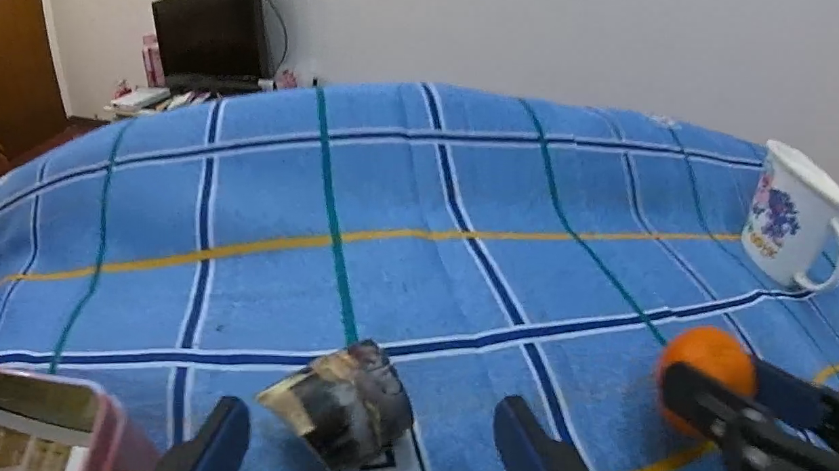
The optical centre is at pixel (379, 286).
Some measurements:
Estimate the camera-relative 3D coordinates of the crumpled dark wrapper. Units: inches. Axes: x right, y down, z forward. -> (-0.3, 1.5, 4.9)
